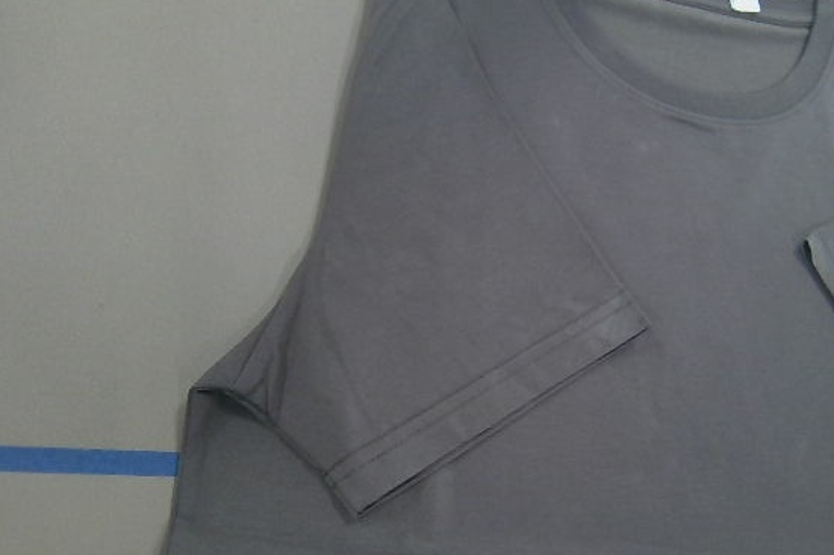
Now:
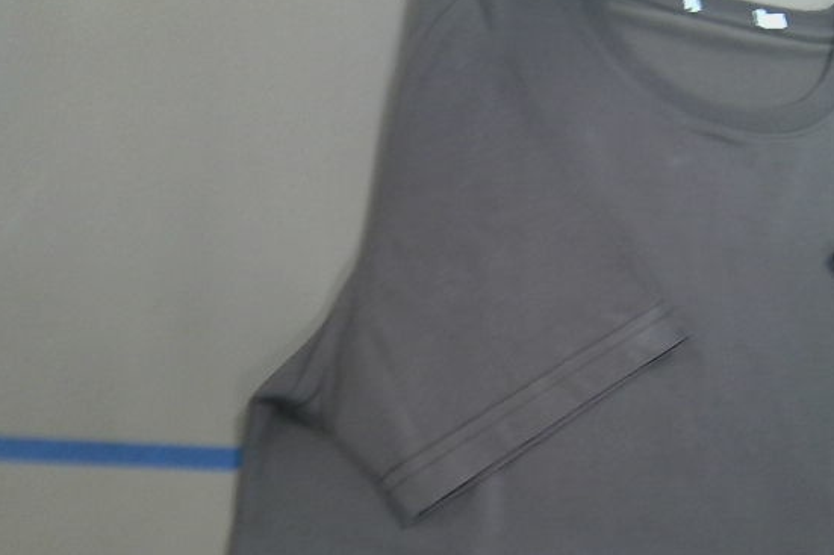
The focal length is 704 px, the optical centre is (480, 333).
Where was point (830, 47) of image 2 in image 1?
[806, 32]
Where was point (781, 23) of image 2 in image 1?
[756, 6]
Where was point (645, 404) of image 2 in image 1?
[603, 396]
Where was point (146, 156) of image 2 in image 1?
[89, 138]
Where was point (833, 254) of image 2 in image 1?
[803, 243]
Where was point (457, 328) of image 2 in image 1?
[410, 318]
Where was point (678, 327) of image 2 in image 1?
[640, 317]
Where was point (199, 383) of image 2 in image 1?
[139, 372]
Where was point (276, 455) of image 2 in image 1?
[217, 447]
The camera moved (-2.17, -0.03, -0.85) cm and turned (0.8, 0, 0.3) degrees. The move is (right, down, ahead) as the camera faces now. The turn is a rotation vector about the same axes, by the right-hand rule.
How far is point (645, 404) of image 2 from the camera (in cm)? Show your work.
In image 1: (603, 396)
Lens distortion: small
With the camera's turn undone = (603, 396) rotated by (-0.8, 0, -0.3) degrees = (604, 405)
Disparity in x = 604 − 645 = -41 px
Pixels from centre = 604 − 480 = 124 px
Depth = (focal length × move right − pixels from centre × move ahead) ÷ disparity = (704 × (-2.17) − 124 × (-0.85)) ÷ (-41) = (-1527.68 − (-105.4)) ÷ (-41) = -1422.28 ÷ (-41) = 34.7 cm
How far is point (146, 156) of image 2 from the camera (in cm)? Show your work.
In image 1: (89, 138)
Lens distortion: small
With the camera's turn undone = (89, 138) rotated by (-0.8, 0, -0.3) degrees = (89, 151)
Disparity in x = 89 − 146 = -57 px
Pixels from centre = 89 − 480 = -391 px
Depth = (focal length × move right − pixels from centre × move ahead) ÷ disparity = (704 × (-2.17) − (-391) × (-0.85)) ÷ (-57) = (-1527.68 − 332.35) ÷ (-57) = -1860.03 ÷ (-57) = 32.6 cm
